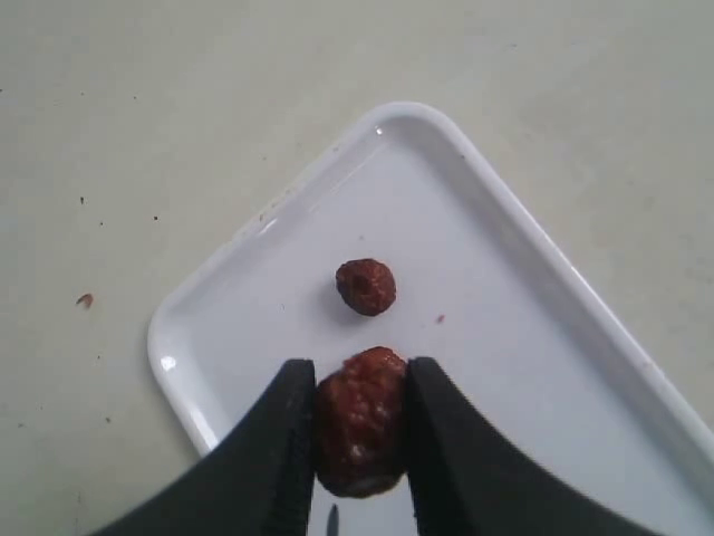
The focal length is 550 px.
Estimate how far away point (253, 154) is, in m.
0.275
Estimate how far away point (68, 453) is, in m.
0.325
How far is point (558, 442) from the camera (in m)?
0.224
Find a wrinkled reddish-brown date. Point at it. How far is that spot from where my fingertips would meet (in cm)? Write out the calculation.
Where the fingertips would meet: at (362, 400), depth: about 12.0 cm
Wrinkled reddish-brown date: at (358, 401), depth: about 10.5 cm
Forward = object depth - fingertip depth = 10.5 - 12.0 = -1.5 cm
Right of the fingertips: about -0.1 cm
Down from the fingertips: about -0.4 cm
Total distance = sqrt(forward^2 + right^2 + down^2) = sqrt((-1.5)^2 + (-0.1)^2 + (-0.4)^2) = 1.6 cm
